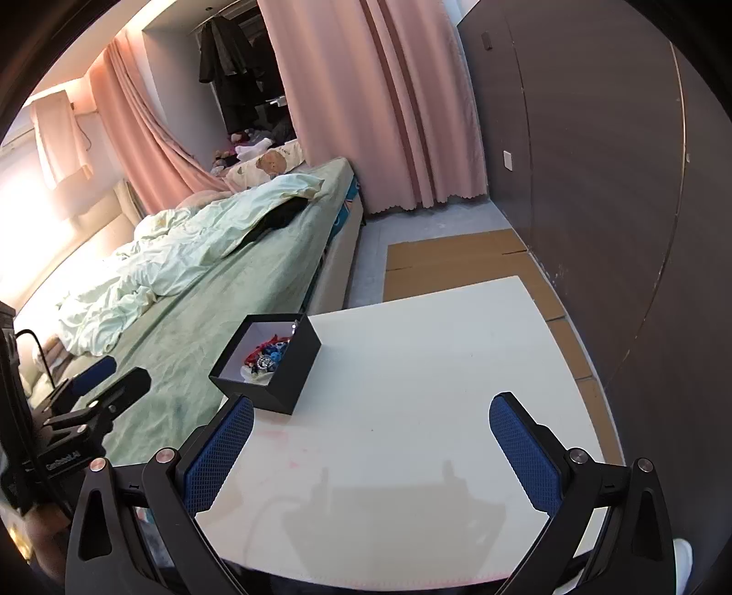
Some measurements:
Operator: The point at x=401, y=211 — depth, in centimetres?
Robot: That's 175.5 centimetres.
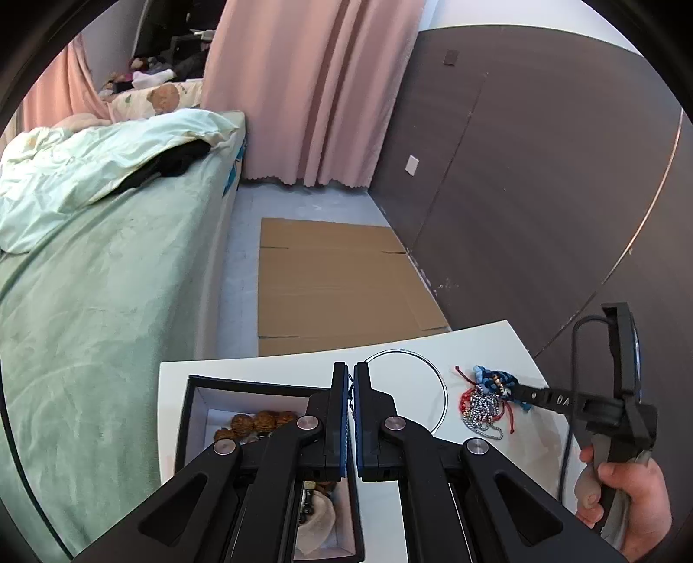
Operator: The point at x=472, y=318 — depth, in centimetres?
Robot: That's 85.7 centimetres.
